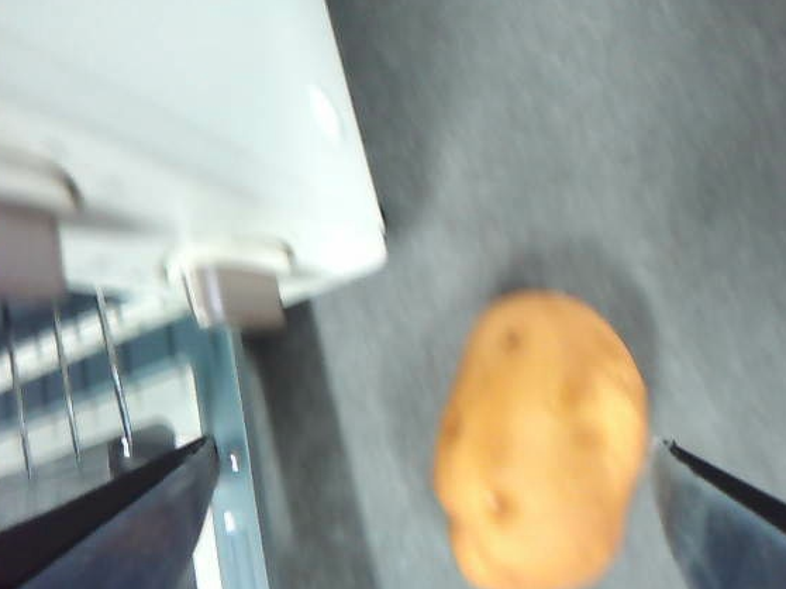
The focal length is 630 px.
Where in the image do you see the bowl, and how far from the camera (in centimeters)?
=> This photo doesn't show any bowl.
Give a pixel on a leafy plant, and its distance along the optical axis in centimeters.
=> This image doesn't seem to have a leafy plant in it.
